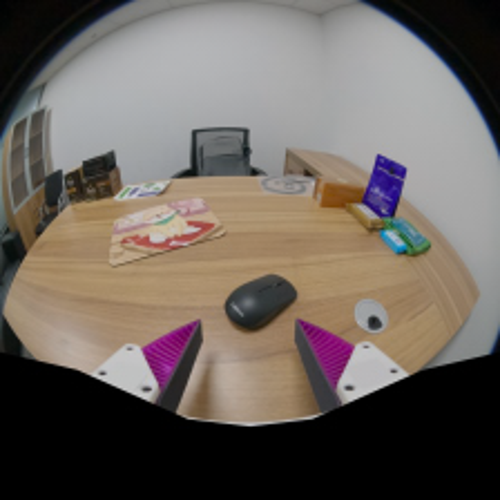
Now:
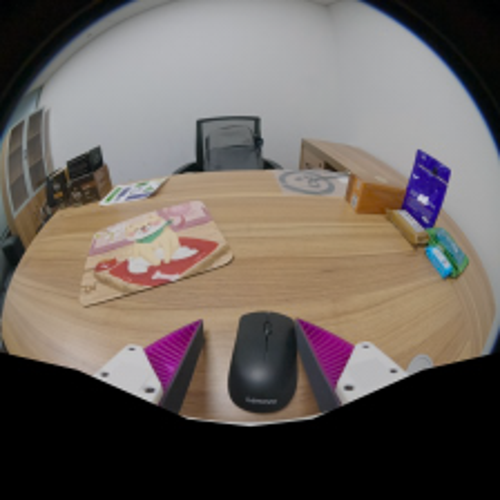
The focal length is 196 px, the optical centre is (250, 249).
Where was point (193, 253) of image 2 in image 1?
[197, 230]
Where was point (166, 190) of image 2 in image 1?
[171, 190]
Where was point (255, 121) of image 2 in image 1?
[244, 132]
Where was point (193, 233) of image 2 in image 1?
[196, 218]
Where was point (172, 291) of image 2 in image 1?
[185, 252]
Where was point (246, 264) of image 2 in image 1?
[234, 236]
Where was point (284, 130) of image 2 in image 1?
[271, 140]
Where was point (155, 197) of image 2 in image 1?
[163, 195]
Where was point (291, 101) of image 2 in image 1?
[278, 113]
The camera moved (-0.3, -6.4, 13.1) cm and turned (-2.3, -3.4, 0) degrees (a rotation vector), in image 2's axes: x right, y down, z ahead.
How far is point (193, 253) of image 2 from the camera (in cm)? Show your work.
Match in image 1: (197, 230)
Lens distortion: small
With the camera's turn undone = (197, 230) rotated by (2.3, 3.4, 0) degrees = (209, 222)
Disparity in y = 222 - 253 = -31 px
Pixels from centre = 222 - 249 = -27 px
Depth = (focal length * move down - pixels from centre * move ahead) / disparity = (196 * (-6.4) - (-27) * 13.1) / (-31) = (-1254.4 - (-353.7)) / (-31) = -900.7 / (-31) = 29.1 cm
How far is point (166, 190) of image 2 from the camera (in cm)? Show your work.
Match in image 1: (171, 190)
Lens distortion: too large to triangulate
Depth by eye ≈ 46.8 cm
